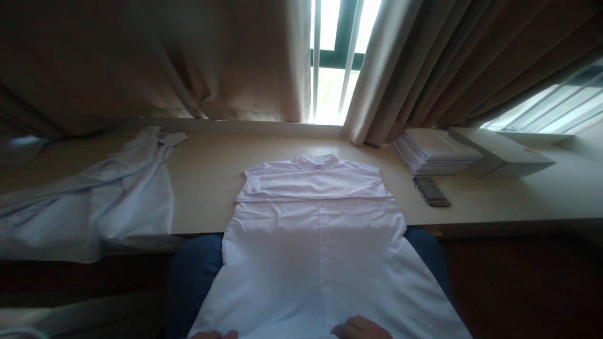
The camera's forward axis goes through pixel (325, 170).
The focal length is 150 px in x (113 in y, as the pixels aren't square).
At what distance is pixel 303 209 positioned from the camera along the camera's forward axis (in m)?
0.44

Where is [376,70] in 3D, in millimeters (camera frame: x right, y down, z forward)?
(169, -444, 499)

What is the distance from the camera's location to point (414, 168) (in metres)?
0.61

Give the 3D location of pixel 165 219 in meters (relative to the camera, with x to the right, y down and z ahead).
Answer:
(-0.434, 0.175, 0.401)

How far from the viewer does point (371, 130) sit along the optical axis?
0.67 meters

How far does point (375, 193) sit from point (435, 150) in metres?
0.31

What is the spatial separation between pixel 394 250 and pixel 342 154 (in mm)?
653

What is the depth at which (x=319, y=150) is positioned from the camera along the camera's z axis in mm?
910

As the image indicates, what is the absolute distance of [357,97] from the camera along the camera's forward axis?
1.999 ft

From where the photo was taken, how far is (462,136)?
0.71m

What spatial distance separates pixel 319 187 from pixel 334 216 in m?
0.13

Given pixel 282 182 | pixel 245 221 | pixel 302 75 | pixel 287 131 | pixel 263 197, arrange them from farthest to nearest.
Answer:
pixel 287 131 > pixel 302 75 > pixel 282 182 > pixel 263 197 > pixel 245 221

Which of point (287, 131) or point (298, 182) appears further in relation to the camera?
point (287, 131)

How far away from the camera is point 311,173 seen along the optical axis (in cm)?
56.3

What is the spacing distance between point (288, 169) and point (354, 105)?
46.0 cm

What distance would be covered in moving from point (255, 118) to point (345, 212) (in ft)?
2.40

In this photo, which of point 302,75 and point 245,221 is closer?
point 245,221

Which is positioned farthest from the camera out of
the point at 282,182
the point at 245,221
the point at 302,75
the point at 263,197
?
the point at 302,75

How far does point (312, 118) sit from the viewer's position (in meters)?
0.80

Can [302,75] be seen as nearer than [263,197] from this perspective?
No

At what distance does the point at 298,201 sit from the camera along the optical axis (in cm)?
46.2

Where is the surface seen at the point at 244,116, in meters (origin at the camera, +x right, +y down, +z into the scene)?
(-0.419, -0.368, 0.758)

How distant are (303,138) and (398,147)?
1.689 ft
